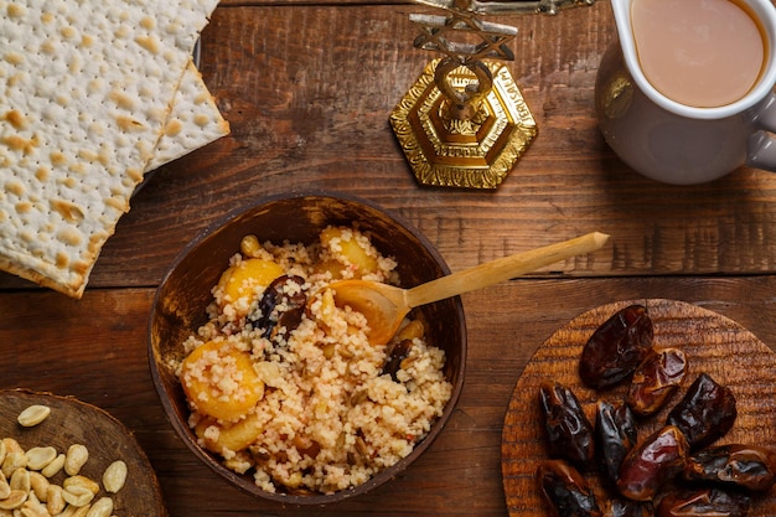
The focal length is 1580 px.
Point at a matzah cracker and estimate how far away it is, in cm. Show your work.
Pixel: (189, 120)
Opposite edges: (151, 170), (201, 75)
Span in pixels = √((201 − 151)² + (170 − 75)²) = 107 px
True span ≈ 4.9 cm
Depth = focal length × true span / span in pixels = 1580 × 4.9 / 107 = 72.4 cm
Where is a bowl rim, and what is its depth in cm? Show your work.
Pixel: (243, 477)
Opposite edges: (288, 192), (320, 505)
Span in pixels = √((320 − 288)² + (505 − 192)²) = 315 px
True span ≈ 13.1 cm
Depth = focal length × true span / span in pixels = 1580 × 13.1 / 315 = 65.7 cm
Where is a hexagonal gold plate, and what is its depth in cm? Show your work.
Pixel: (464, 138)
Opposite edges: (396, 134), (536, 127)
Span in pixels = √((536 − 396)² + (134 − 127)²) = 140 px
True span ≈ 6.6 cm
Depth = focal length × true span / span in pixels = 1580 × 6.6 / 140 = 74.5 cm
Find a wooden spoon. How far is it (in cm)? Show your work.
Pixel: (453, 284)
Opposite edges: (339, 304), (606, 239)
Span in pixels = √((606 − 339)² + (304 − 239)²) = 275 px
True span ≈ 11.8 cm
Depth = focal length × true span / span in pixels = 1580 × 11.8 / 275 = 67.8 cm
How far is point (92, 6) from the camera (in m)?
0.71
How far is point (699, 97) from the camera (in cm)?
66.9
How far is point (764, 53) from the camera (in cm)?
67.3
